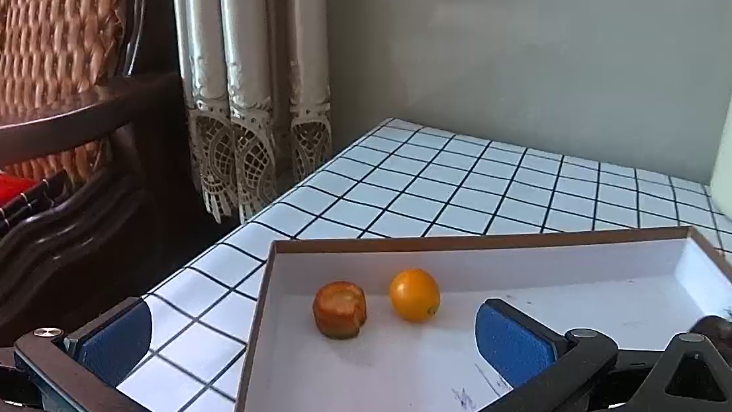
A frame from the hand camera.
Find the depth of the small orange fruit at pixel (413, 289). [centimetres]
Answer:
Roughly 29.9 centimetres from the viewpoint.
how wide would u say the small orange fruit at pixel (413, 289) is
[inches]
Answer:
About 1.2 inches, judging by the image.
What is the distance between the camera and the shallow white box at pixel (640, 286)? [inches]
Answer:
It's about 12.2 inches away.
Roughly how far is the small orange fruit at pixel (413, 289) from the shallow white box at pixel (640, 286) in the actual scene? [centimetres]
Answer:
They're about 18.7 centimetres apart.
